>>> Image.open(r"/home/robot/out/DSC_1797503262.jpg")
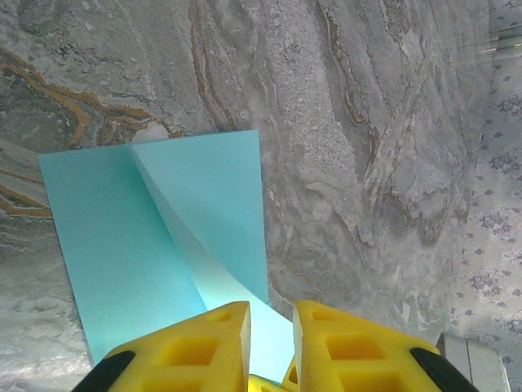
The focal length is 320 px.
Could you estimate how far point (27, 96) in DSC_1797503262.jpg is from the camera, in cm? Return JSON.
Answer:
{"value_cm": 10.3}
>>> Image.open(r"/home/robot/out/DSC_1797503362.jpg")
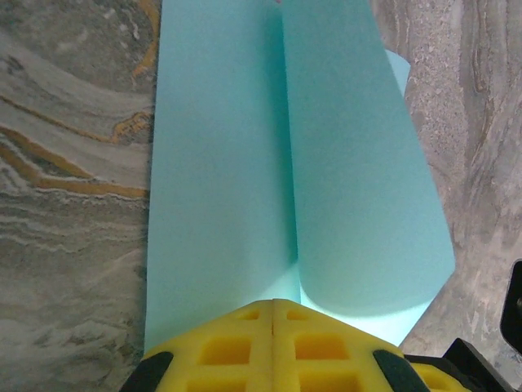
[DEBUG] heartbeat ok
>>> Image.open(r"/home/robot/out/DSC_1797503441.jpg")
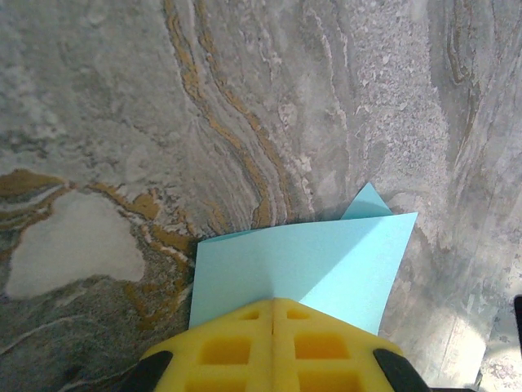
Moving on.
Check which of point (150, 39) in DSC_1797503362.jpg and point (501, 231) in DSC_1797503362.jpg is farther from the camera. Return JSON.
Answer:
{"value": "point (501, 231) in DSC_1797503362.jpg"}
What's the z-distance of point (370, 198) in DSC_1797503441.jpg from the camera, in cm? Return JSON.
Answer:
{"value_cm": 11.9}
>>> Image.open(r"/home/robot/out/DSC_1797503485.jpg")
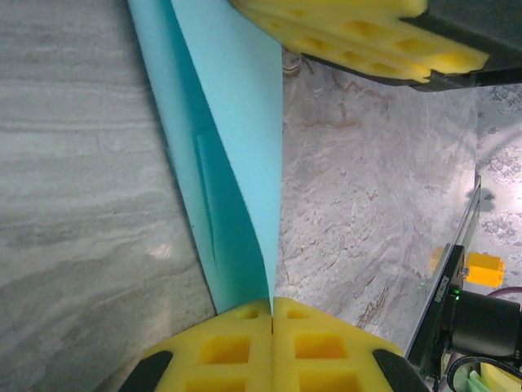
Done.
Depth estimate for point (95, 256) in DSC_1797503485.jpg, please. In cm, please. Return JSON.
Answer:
{"value_cm": 6.0}
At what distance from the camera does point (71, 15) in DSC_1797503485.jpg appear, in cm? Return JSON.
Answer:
{"value_cm": 5.4}
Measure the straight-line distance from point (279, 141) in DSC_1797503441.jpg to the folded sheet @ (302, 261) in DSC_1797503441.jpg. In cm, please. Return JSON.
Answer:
{"value_cm": 3.8}
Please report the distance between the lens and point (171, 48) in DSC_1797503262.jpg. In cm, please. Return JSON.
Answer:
{"value_cm": 13.6}
